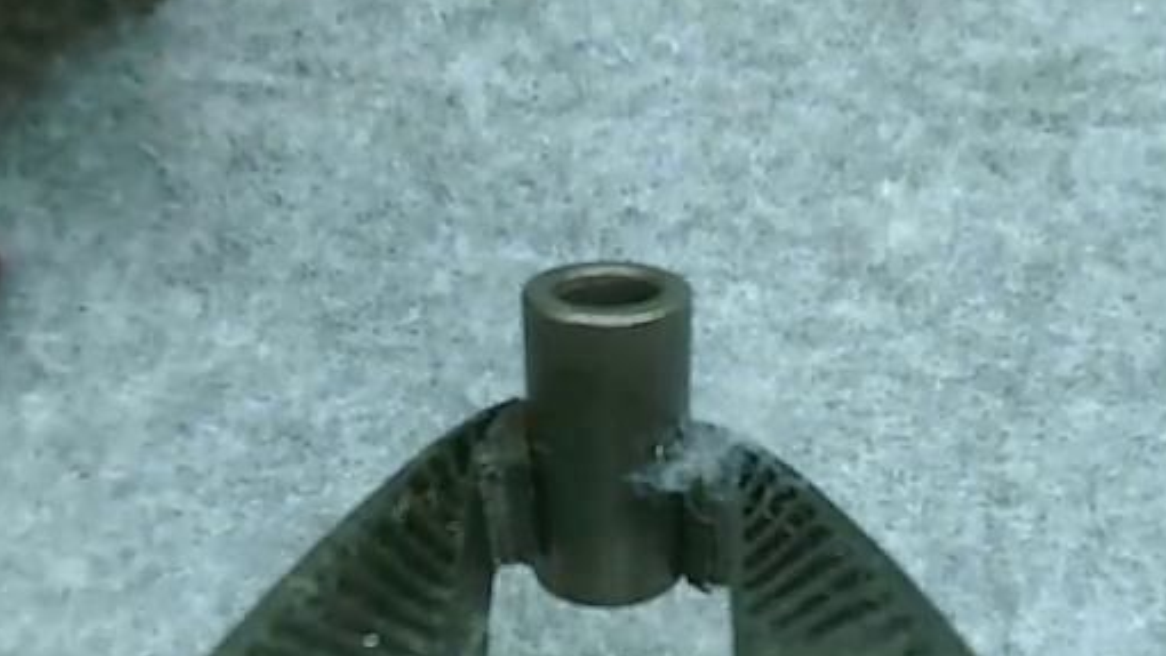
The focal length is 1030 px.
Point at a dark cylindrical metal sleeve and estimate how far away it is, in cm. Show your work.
Position in the image: (609, 325)
Endpoints: (607, 264), (607, 604)
Apparent size = 604 − 264 = 340 px
True size ≈ 3.8 cm
Depth = focal length × true size / apparent size = 1030 × 3.8 / 340 = 11.5 cm
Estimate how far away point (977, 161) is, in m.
0.163
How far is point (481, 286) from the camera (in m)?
0.160
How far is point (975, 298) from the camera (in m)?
0.161
